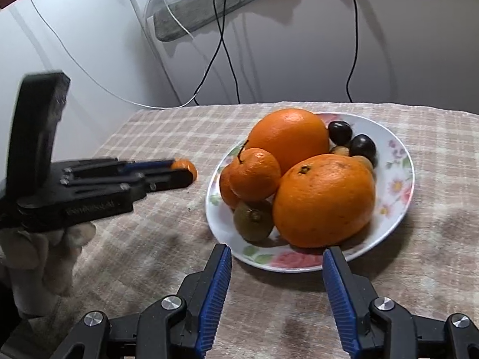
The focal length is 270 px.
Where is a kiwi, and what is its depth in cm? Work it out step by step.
Pixel: (253, 220)
Edge pixels: (252, 202), (254, 244)
Apparent span = √((254 - 252)² + (244 - 202)²) = 42 px
Physical span ≈ 3.1 cm
Depth = focal length · physical span / apparent span = 270 · 3.1 / 42 = 19.9 cm
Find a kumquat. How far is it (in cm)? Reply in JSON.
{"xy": [188, 167], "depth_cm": 22.3}
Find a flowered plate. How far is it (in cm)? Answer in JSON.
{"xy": [398, 180], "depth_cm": 19.7}
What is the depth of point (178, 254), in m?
0.23
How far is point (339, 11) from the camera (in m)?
0.37
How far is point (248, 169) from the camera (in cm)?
17.5
